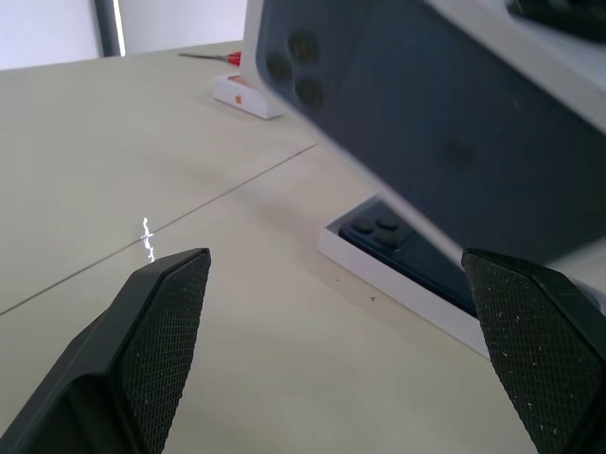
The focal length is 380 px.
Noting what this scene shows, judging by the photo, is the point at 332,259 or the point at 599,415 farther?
the point at 332,259

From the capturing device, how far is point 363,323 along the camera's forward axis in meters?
0.22

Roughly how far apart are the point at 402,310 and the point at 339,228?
0.222ft

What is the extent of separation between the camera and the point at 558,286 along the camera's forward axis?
0.07 meters

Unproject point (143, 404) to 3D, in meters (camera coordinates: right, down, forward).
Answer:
(-0.027, 0.030, 0.063)

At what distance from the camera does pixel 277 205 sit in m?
0.30

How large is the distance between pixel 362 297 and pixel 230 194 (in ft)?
0.46

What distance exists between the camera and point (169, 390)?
0.234 feet

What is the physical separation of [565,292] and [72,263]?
0.809 ft

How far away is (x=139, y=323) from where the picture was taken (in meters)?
0.06

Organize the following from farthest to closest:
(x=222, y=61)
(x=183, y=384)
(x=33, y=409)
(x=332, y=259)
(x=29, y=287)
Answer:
(x=222, y=61), (x=332, y=259), (x=29, y=287), (x=183, y=384), (x=33, y=409)

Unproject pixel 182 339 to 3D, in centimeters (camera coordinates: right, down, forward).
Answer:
(-2.6, 2.4, 7.9)

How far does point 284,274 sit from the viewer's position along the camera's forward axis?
0.24m

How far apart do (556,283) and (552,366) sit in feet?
0.05

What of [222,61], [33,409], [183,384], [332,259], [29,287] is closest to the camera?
[33,409]

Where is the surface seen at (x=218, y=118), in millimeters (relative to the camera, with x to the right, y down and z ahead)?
(-99, -127, 434)

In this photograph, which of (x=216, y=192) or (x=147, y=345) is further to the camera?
(x=216, y=192)

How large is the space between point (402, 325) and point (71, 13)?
97.6 cm

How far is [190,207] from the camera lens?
0.29 m

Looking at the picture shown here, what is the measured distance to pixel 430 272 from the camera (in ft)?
0.74

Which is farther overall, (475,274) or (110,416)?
(475,274)

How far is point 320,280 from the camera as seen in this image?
9.55 inches

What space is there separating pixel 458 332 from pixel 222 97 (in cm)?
39.5
